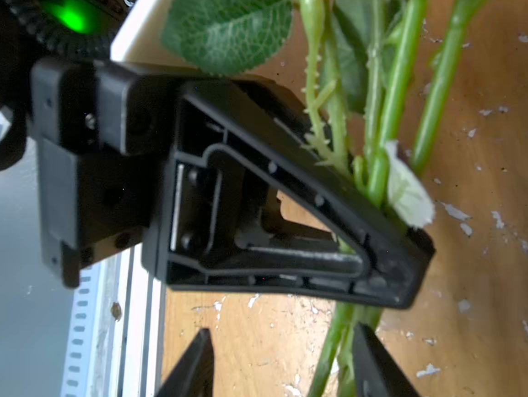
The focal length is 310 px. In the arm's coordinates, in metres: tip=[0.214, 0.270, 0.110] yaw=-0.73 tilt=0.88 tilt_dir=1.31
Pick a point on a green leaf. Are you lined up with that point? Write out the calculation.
Green leaf: at (228, 23)
Going straight down, the gripper lands at: (359, 310)
Gap right in the image ~ 0.001 m
Gap up in the image ~ 0.086 m
Image right, in the arm's axes = (cos(yaw), sin(yaw)) = (cos(-0.73), sin(-0.73)) = (0.745, -0.667)
Image up, in the arm's axes = (-sin(yaw), cos(yaw)) = (0.667, 0.745)
Move = gap right * image right + gap up * image up = 0.001 * (0.745, -0.667) + 0.086 * (0.667, 0.745) = (0.058, 0.063) m
Target = tip + move = (0.214, 0.270) + (0.058, 0.063) = (0.272, 0.333) m
Length of the move = sqrt(0.058**2 + 0.063**2) = 0.086 m
Lined up (within 0.02 m)? 0.086 >= 0.02, so no
